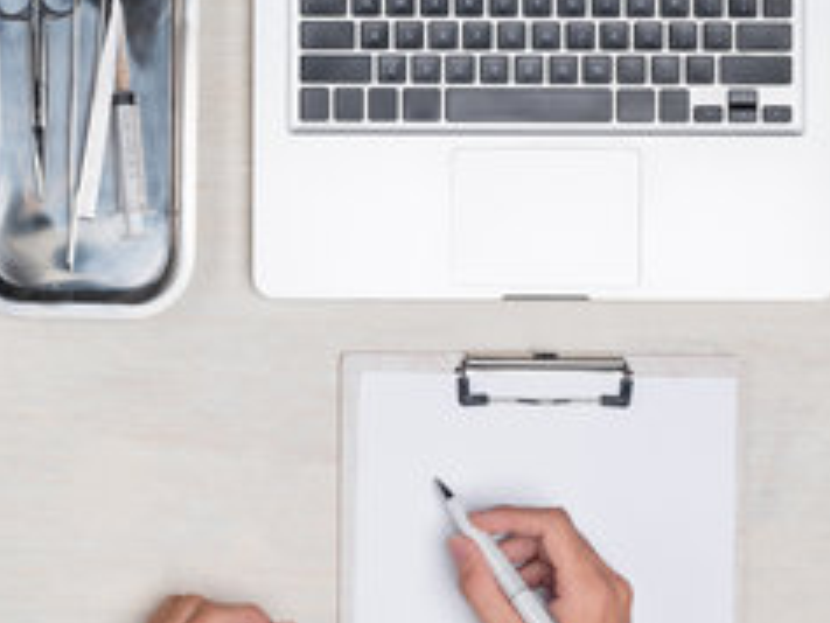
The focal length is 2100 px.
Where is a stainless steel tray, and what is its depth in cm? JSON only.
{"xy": [68, 68], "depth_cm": 116.3}
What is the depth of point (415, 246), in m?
1.15
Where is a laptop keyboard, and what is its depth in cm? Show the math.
Pixel: (548, 29)
Edges: (295, 29), (796, 33)
Span in pixels = sqrt((796 - 295)^2 + (33 - 29)^2) = 501 px
Actual span ≈ 27.3 cm
Depth = focal length * actual span / span in pixels = 2100 * 27.3 / 501 = 114.4 cm
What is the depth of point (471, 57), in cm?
114.2
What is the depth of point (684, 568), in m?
1.16
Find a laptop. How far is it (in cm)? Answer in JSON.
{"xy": [555, 8], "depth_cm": 114.1}
